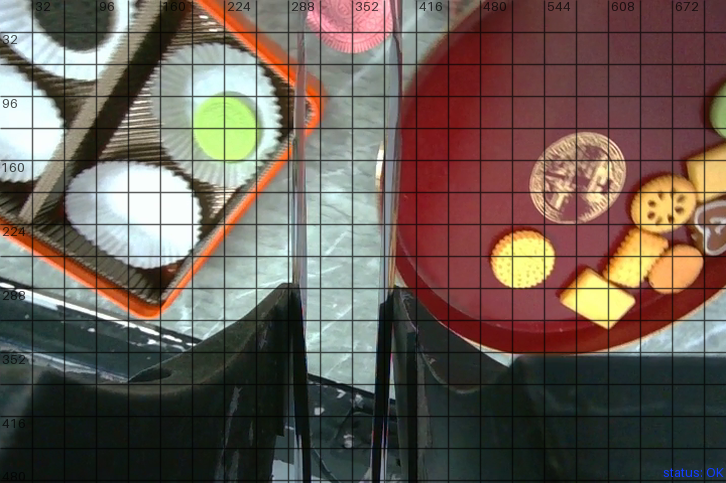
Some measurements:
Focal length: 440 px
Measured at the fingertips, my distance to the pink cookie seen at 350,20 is 14 centimetres.
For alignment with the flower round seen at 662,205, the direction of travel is right.
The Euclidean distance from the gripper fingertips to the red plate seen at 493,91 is 21 centimetres.
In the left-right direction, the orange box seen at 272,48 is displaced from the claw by 5 centimetres left.
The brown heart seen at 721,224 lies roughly 34 centimetres from the fingertips.
